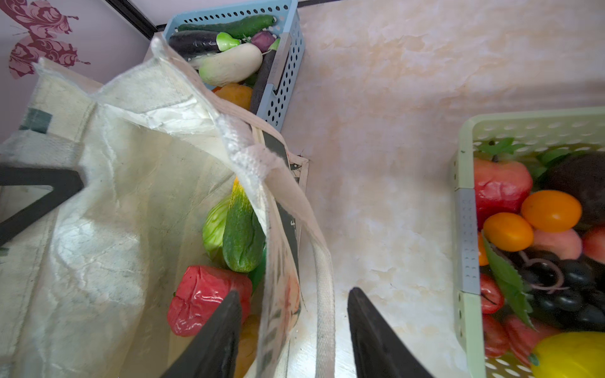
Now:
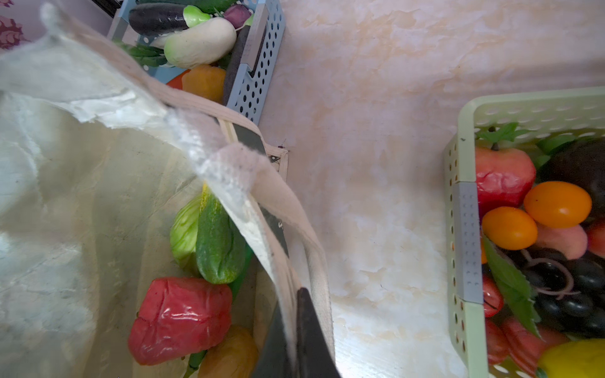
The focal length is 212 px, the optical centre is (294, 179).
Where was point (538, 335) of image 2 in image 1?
[531, 325]
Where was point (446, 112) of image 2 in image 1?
[452, 127]
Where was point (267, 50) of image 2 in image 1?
[288, 70]
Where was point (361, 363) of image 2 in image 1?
hidden
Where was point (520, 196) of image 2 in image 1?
[518, 203]
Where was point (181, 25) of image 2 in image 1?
[214, 49]
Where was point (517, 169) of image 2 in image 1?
[514, 179]
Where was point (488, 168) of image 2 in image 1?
[488, 177]
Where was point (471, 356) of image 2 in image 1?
[468, 342]
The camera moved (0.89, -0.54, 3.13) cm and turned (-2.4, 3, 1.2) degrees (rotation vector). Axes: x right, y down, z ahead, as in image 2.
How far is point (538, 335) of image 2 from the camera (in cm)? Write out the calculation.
Match in image 1: (531, 325)
Lens distortion: small, but non-square pixels can throw off triangulation
Depth ≈ 13.8 cm
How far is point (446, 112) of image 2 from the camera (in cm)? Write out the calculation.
Match in image 1: (452, 127)
Lens distortion: small
Without the rotation = (452, 127) rotated by (2.4, -3, -1.2) degrees = (436, 116)
Parallax in x = 436 − 446 = -10 px
Pixels from centre = 436 − 294 = 142 px
Depth = (focal length × move right − pixels from centre × move ahead) ÷ parallax = (212 × 0.89 − 142 × 3.13) ÷ (-10) = (188.68 − 444.46) ÷ (-10) = -255.78 ÷ (-10) = 25.6 cm
